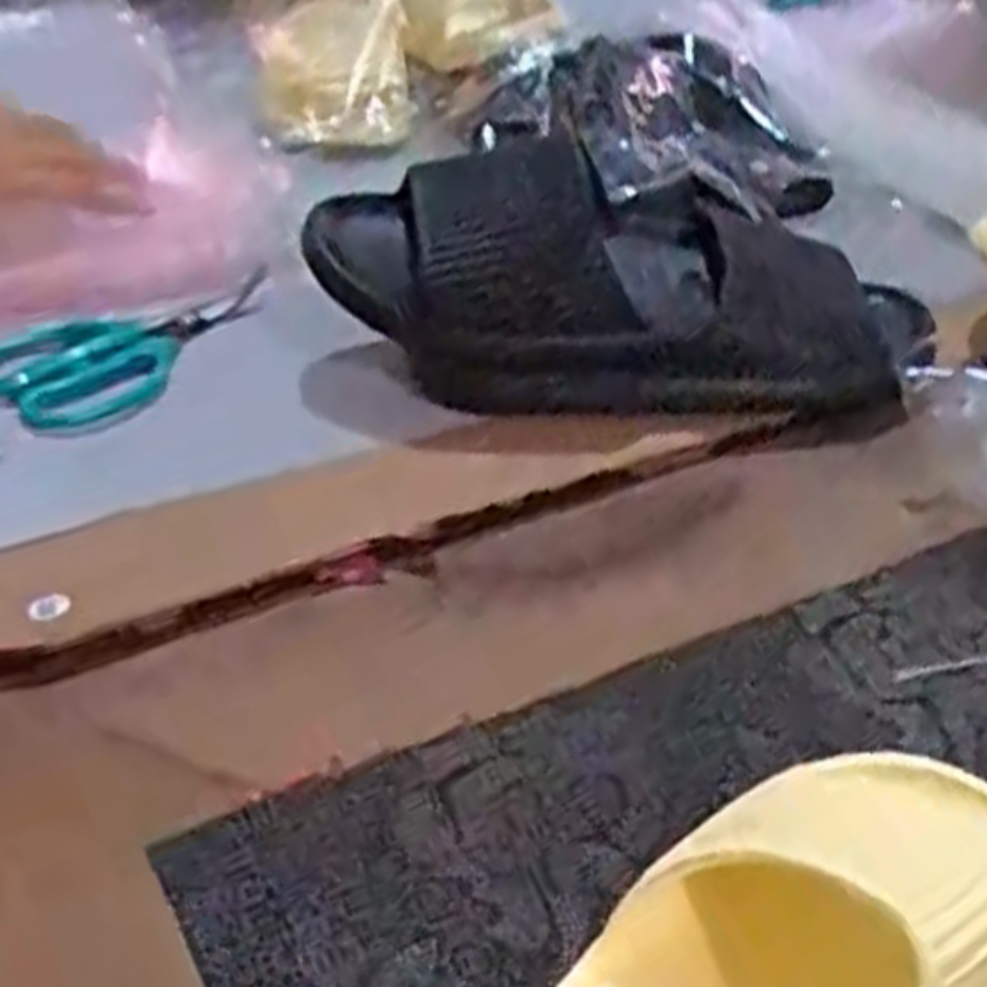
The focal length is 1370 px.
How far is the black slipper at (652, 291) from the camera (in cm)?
66.9
